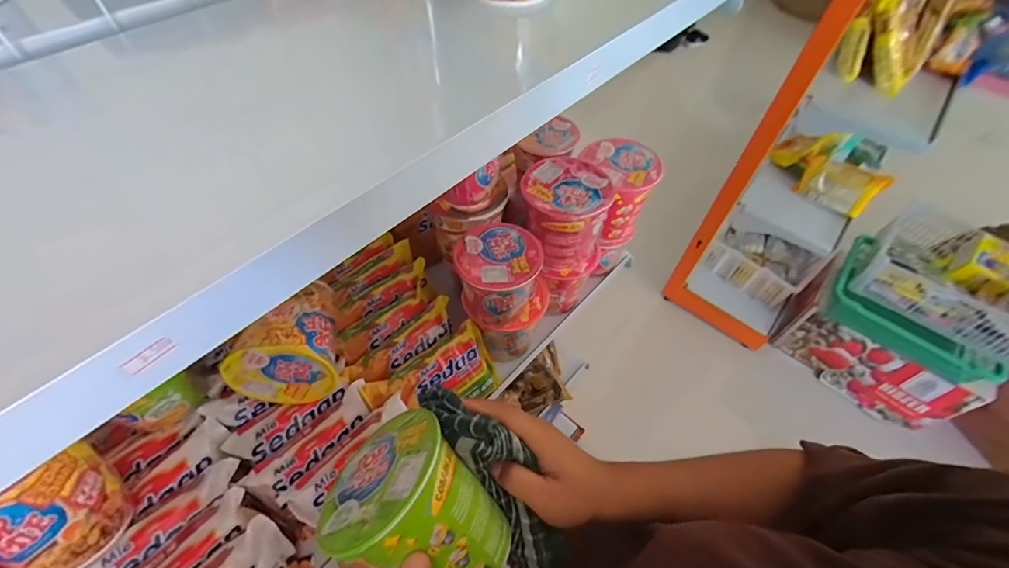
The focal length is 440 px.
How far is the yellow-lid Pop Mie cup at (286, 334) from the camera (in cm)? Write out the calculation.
Edge pixels: (312, 282), (312, 402)
True size ≈ 12.9 cm
Apparent size = 402 - 282 = 120 px
Distance from the camera = focal length · true size / apparent size = 440 · 12.9 / 120 = 47.3 cm
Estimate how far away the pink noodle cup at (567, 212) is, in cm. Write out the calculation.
Edge pixels: (567, 155), (566, 267)
True size ≈ 13.9 cm
Apparent size = √((567 - 566)² + (267 - 155)²) = 112 px
Distance from the camera = focal length · true size / apparent size = 440 · 13.9 / 112 = 54.6 cm
